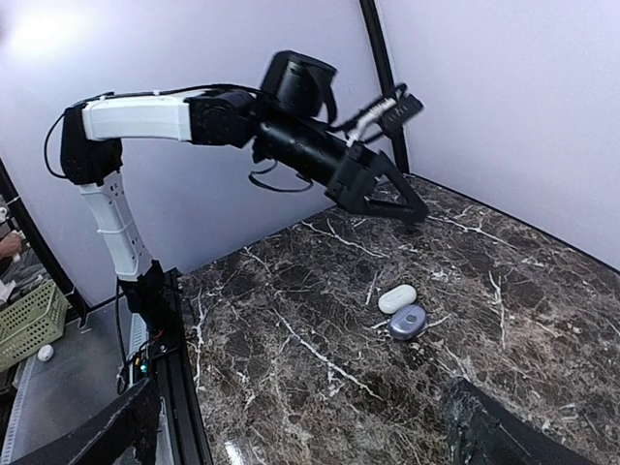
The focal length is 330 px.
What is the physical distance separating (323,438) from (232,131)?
387 millimetres

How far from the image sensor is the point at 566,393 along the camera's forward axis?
293 millimetres

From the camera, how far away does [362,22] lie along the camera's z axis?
775mm

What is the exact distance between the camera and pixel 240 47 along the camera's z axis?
0.690m

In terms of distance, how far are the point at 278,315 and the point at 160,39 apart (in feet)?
2.108

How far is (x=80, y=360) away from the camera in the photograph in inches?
23.39

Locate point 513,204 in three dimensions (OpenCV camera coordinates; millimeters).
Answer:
(470, -63, 628)

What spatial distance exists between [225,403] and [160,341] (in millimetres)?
217

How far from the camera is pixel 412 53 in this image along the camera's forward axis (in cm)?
72.1

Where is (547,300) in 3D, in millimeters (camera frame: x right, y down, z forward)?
(394, 108, 422)

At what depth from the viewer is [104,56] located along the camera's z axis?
1.875 ft

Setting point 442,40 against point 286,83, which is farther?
point 442,40

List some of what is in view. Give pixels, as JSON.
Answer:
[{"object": "green basket", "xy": [24, 321]}]

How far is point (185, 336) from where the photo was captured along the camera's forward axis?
600mm

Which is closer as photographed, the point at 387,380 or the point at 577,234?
the point at 387,380

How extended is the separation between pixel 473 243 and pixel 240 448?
54.3cm

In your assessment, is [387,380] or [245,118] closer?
[245,118]

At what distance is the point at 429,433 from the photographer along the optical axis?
1.081 feet
